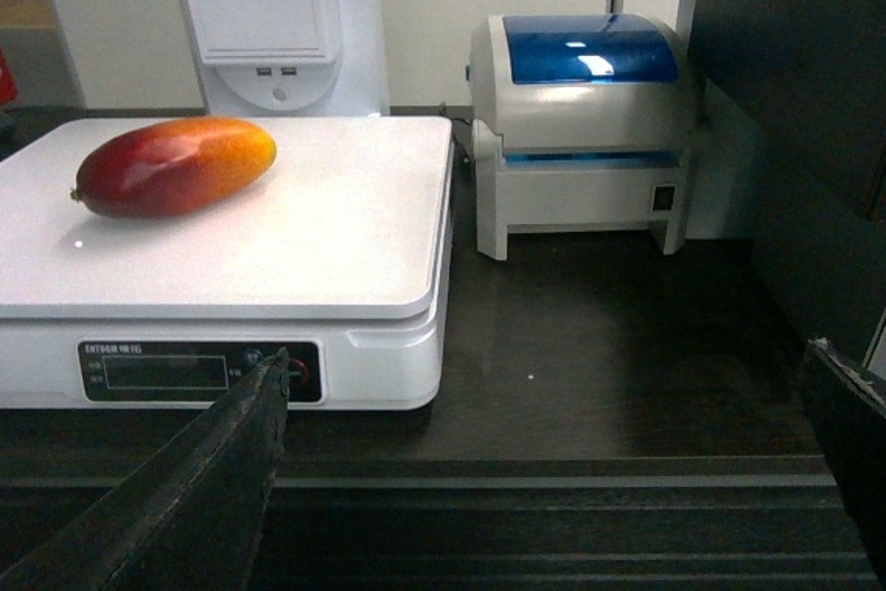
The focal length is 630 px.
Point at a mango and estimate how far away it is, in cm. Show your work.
Position in the image: (174, 167)
Opposite edges: (165, 121), (183, 214)
Size in pixels = √((183 - 165)² + (214 - 121)²) = 95 px
Actual size ≈ 5.9 cm
Distance = focal length · actual size / size in pixels = 630 · 5.9 / 95 = 39.1 cm
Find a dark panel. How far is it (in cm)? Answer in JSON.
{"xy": [843, 17], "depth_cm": 26.9}
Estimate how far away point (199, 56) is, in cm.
60.1
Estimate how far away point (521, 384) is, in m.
0.405
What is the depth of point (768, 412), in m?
0.380
